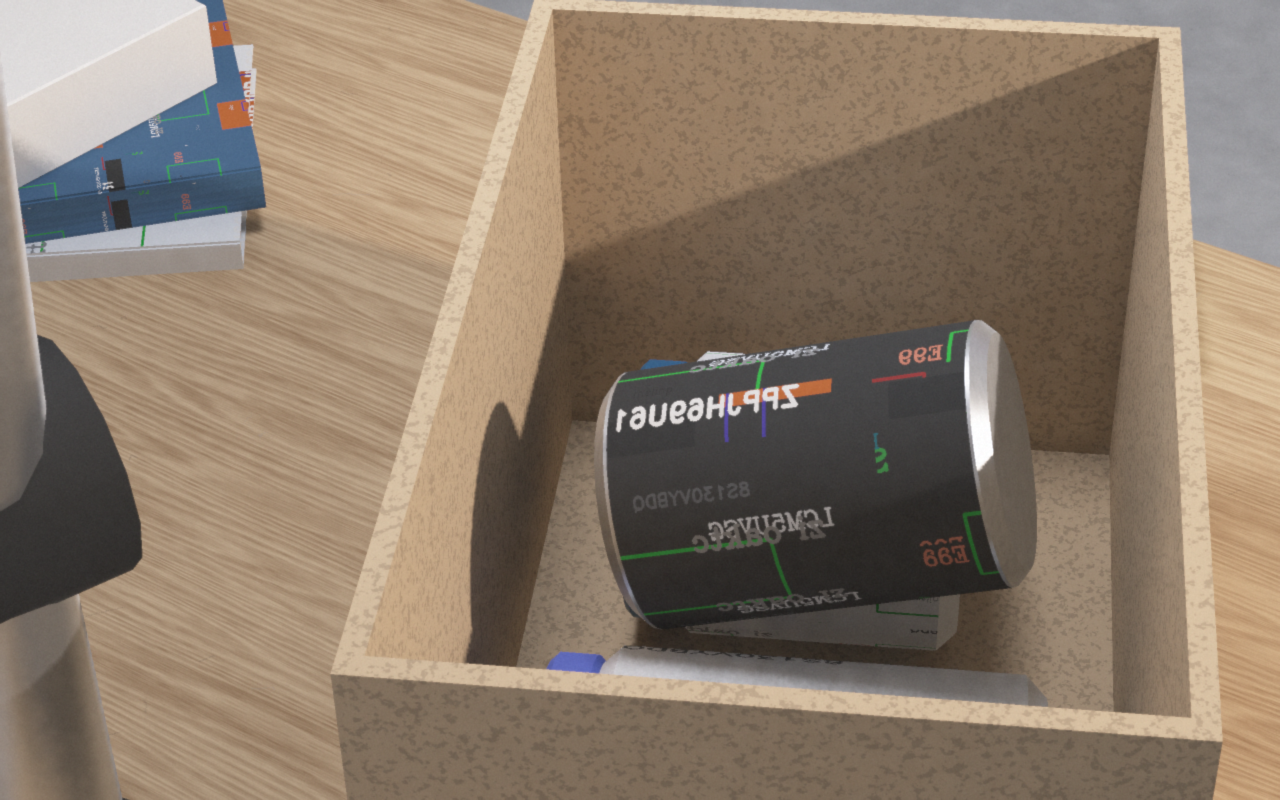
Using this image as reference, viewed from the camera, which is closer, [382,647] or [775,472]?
[382,647]

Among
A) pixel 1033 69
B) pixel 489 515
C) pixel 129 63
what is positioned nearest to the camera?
pixel 489 515

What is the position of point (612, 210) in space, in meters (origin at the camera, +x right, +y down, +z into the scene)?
(-0.009, -0.062, 0.874)

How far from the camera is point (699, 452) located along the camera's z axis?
715 mm

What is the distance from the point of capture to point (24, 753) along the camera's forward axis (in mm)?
663

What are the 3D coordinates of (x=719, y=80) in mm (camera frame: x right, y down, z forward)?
(25, -101, 837)

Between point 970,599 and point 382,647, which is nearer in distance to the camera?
point 382,647

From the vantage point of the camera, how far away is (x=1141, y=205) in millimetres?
836

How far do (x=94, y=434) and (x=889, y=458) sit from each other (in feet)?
0.68

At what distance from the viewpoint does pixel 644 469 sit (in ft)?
2.36

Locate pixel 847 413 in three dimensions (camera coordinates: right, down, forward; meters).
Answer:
(0.055, 0.004, 0.705)

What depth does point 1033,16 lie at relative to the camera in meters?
2.76

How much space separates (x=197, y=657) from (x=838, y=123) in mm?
267

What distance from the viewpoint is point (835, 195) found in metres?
0.86

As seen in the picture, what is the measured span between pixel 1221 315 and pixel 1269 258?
1492mm

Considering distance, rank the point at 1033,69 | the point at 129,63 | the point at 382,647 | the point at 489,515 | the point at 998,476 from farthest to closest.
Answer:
the point at 129,63 > the point at 1033,69 > the point at 489,515 > the point at 998,476 > the point at 382,647

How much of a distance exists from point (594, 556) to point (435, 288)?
0.17 m

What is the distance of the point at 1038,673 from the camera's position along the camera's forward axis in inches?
32.77

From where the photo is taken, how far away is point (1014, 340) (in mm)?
887

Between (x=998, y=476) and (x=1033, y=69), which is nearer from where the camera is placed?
(x=998, y=476)

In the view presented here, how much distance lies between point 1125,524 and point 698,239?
6.69 inches

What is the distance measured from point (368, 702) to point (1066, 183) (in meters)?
0.34

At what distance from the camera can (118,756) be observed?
0.82 metres
